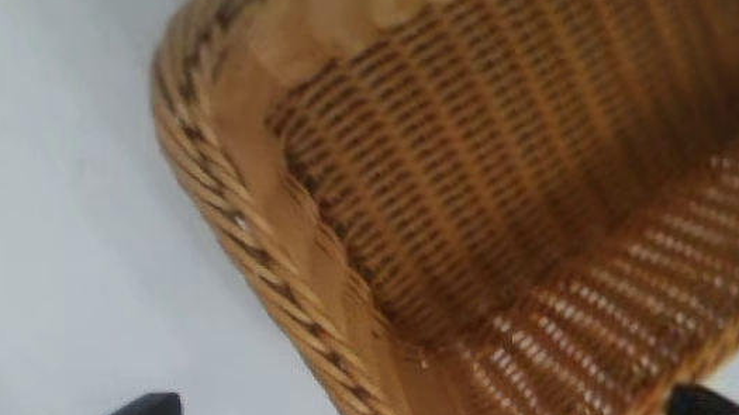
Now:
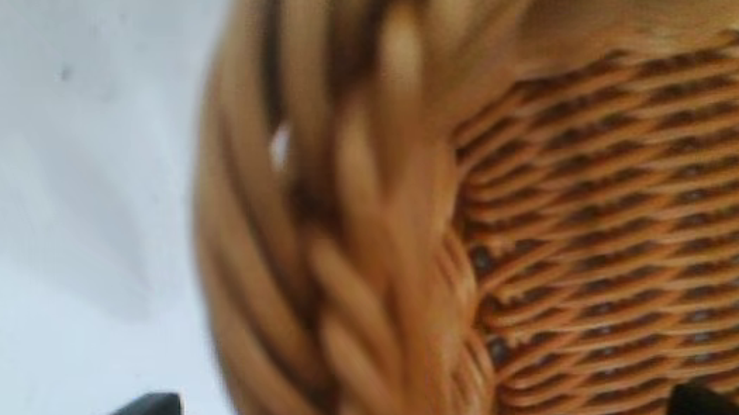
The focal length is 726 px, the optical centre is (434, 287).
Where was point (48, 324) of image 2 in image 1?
[108, 289]
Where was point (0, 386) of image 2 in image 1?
[94, 329]
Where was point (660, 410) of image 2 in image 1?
[442, 234]
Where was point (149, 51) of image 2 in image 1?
[115, 138]
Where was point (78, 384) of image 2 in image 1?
[133, 318]
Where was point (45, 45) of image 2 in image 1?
[66, 151]
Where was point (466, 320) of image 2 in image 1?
[317, 218]
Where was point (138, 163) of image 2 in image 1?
[127, 194]
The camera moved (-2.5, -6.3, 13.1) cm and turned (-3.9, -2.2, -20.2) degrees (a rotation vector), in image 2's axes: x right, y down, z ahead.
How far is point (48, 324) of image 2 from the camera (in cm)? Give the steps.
Same point in image 1: (108, 289)
Lens distortion: small
With the camera's turn undone = (108, 289) rotated by (3.9, 2.2, 20.2) degrees = (166, 134)
Parallax in y = 134 - 324 = -190 px
Pixels from centre = 134 - 287 = -153 px
Depth = (focal length * move down - pixels from centre * move ahead) / parallax = (726 * (-6.3) - (-153) * 13.1) / (-190) = (-4573.8 - (-2004.3)) / (-190) = -2569.5 / (-190) = 13.5 cm
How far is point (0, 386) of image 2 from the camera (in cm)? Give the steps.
Same point in image 1: (94, 329)
Lens distortion: small
With the camera's turn undone = (94, 329) rotated by (3.9, 2.2, 20.2) degrees = (140, 167)
Parallax in y = 167 - 386 = -219 px
Pixels from centre = 167 - 287 = -120 px
Depth = (focal length * move down - pixels from centre * move ahead) / parallax = (726 * (-6.3) - (-120) * 13.1) / (-219) = (-4573.8 - (-1572)) / (-219) = -3001.8 / (-219) = 13.7 cm
